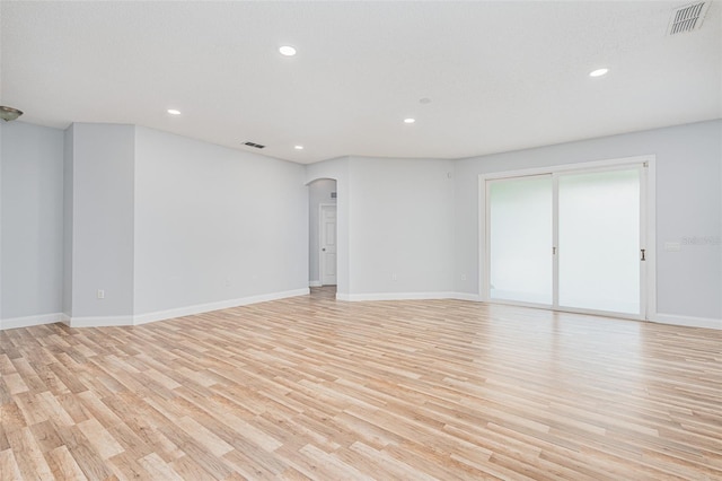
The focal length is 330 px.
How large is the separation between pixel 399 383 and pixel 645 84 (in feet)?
12.7

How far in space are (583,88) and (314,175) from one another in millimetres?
5007

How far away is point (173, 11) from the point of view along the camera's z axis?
2.31 m

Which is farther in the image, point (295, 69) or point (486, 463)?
point (295, 69)

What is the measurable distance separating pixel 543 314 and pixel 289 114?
16.0 ft

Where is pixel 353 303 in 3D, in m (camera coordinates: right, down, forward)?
(-0.14, 1.19, 6.34)

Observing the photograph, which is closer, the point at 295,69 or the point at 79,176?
the point at 295,69

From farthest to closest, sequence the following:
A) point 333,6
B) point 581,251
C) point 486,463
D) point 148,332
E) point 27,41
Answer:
point 581,251 > point 148,332 > point 27,41 > point 333,6 > point 486,463

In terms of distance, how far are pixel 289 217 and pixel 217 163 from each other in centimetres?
182

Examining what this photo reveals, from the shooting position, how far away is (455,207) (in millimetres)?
6844

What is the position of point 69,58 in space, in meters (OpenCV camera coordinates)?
(-2.56, -1.60, 2.93)

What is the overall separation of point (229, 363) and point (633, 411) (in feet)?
10.8

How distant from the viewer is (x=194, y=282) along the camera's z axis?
214 inches

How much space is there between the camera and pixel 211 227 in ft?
18.6

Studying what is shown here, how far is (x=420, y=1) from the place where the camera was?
2.21m

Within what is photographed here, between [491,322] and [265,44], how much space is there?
437cm

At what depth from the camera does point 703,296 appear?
4.52 metres

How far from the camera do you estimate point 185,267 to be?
530cm

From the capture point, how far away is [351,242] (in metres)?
6.56

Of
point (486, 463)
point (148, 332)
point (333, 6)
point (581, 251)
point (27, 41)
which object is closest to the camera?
point (486, 463)

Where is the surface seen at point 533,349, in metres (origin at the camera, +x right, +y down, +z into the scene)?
(1.85, 1.17, 3.60)

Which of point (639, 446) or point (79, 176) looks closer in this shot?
point (639, 446)

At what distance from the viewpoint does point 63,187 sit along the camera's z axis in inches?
194
